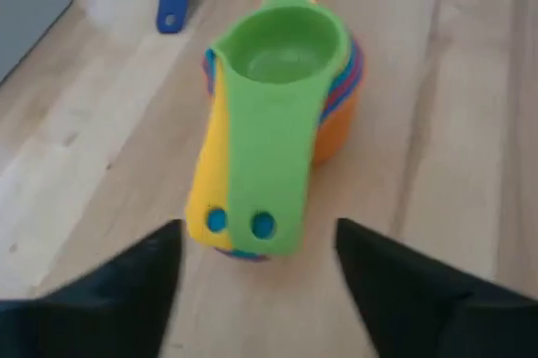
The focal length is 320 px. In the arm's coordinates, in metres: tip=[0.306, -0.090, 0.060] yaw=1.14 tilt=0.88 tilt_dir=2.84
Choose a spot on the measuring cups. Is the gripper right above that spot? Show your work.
Measuring cups: pixel (281, 110)
Going straight down, the gripper lands at: (269, 287)
Gap right in the picture ~ 0.012 m
Gap up in the picture ~ 0.066 m
Picture right, in the arm's axes = (cos(yaw), sin(yaw)) = (cos(1.14), sin(1.14)) = (0.418, 0.909)
Picture up, in the arm's axes = (-sin(yaw), cos(yaw)) = (-0.909, 0.418)
Move = gap right * picture right + gap up * picture up = 0.012 * (0.418, 0.909) + 0.066 * (-0.909, 0.418) = (-0.055, 0.038) m
Target = tip + move = (0.306, -0.090) + (-0.055, 0.038) = (0.251, -0.052) m
Length of the move = sqrt((-0.055)**2 + 0.038**2) = 0.067 m
Lined up (within 0.02 m)? 0.067 >= 0.02, so no
